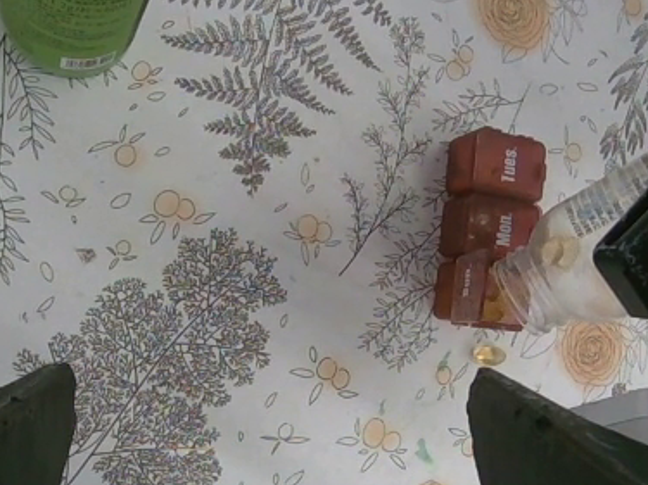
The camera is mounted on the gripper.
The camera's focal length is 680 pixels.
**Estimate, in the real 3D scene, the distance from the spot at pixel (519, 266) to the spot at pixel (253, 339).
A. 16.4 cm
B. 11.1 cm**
B.

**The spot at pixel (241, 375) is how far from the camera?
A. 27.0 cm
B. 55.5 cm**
A.

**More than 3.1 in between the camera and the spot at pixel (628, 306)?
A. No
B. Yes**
B.

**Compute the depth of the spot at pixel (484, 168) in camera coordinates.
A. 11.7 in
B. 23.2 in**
A.

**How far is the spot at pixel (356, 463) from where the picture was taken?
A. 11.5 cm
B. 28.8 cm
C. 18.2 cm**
B.

